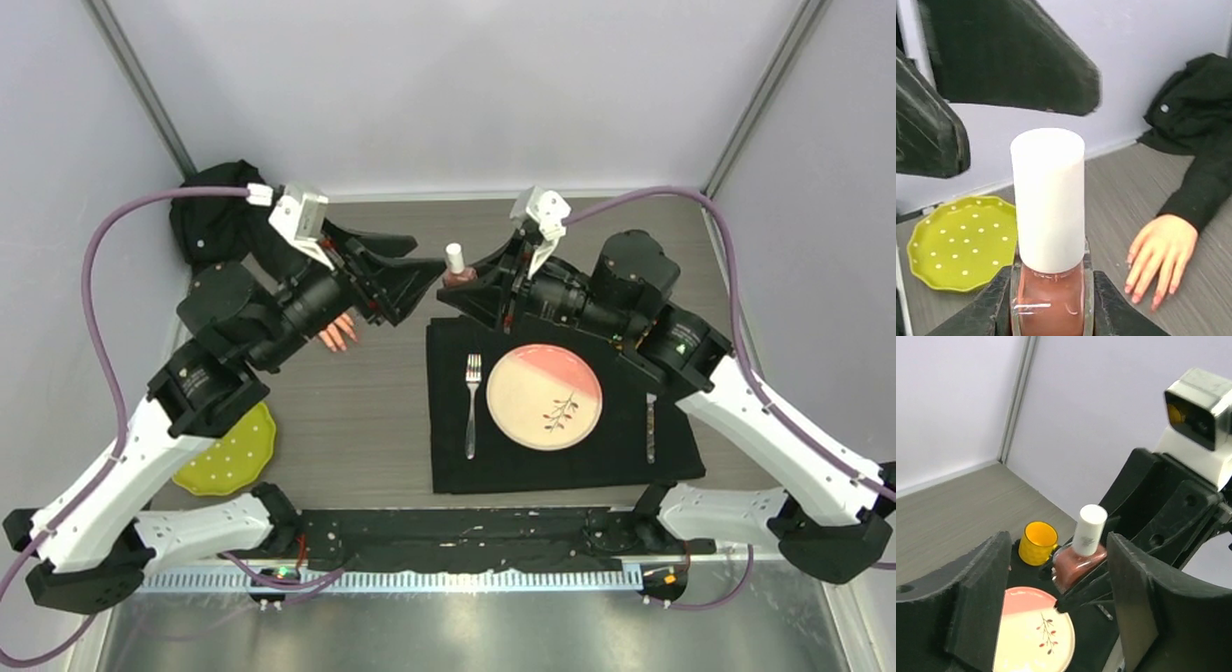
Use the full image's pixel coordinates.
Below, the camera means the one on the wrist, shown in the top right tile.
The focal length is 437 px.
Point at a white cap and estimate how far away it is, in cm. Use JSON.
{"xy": [1050, 197], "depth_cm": 9.3}
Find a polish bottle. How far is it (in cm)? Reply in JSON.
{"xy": [1050, 323], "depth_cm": 10.5}
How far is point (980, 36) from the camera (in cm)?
14.9
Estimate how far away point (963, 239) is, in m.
0.72
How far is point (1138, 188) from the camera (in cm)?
77.3
